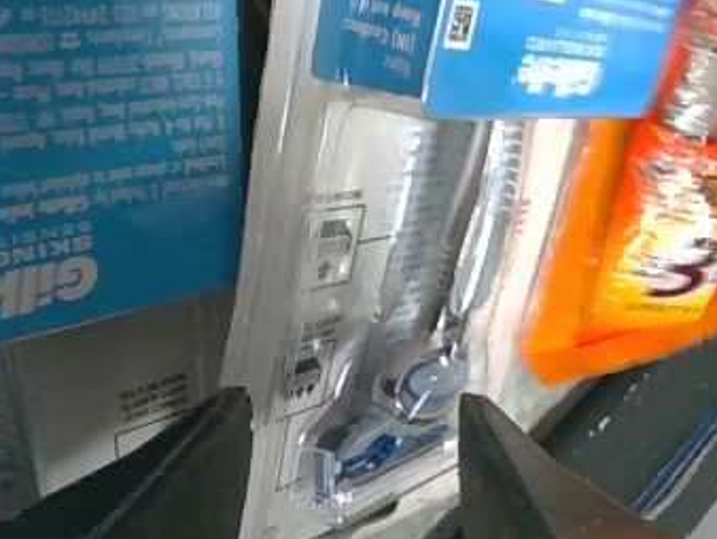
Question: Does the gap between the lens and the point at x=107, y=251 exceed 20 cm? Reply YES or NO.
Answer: NO

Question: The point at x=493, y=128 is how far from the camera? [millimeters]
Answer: Roughly 169 mm.

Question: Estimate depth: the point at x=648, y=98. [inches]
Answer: The point at x=648, y=98 sits about 7.0 in away.

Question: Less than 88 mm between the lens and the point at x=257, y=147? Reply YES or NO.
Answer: NO

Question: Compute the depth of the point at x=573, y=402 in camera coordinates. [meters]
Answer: About 0.278 m from the camera.

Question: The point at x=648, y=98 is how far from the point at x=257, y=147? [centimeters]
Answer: It comes to 9.2 cm.

